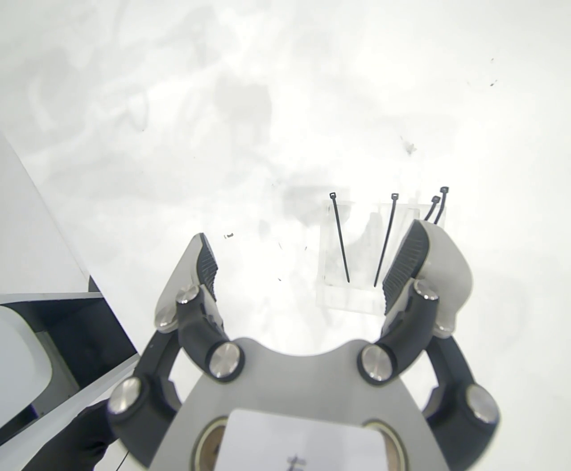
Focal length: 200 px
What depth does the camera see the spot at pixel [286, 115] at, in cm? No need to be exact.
About 21 centimeters from the camera.
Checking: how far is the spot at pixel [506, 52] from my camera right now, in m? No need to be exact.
Maybe 0.17 meters.
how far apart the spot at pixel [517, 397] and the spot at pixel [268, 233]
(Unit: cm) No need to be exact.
The distance is about 28 centimeters.
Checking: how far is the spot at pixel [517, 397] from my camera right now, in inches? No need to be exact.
I'd say 7 inches.
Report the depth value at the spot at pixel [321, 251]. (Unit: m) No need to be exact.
That's 0.21 meters.
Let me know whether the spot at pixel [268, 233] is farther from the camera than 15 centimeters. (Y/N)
Y
